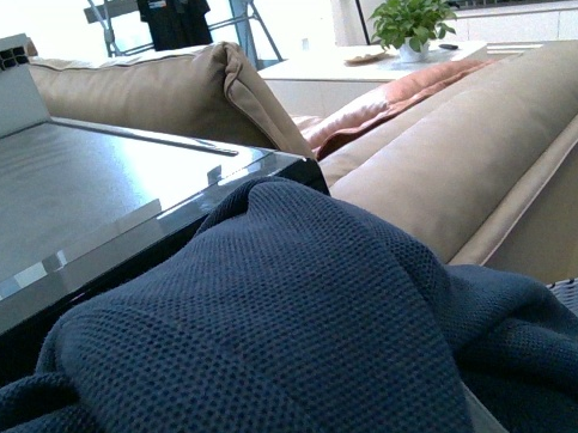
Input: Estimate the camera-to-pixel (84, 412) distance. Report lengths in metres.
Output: 0.062 m.
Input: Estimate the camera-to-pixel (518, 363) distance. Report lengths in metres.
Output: 0.089 m.
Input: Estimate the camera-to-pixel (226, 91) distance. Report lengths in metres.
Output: 0.664 m.
